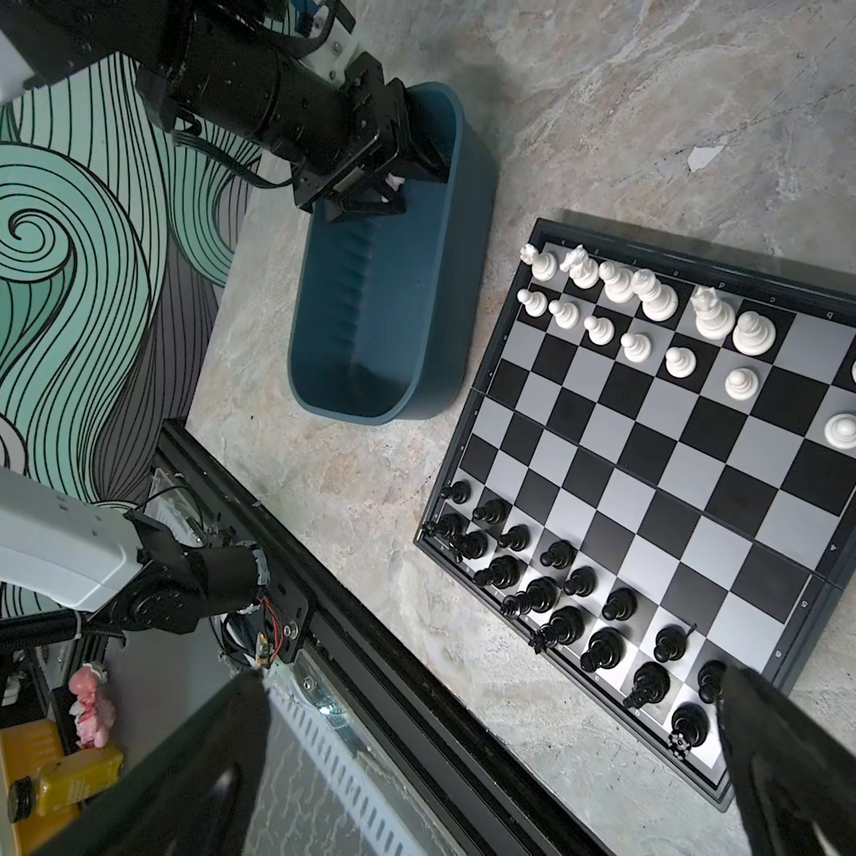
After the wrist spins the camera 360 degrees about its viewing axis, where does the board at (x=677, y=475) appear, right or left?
Right.

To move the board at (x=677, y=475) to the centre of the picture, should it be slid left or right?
Left.

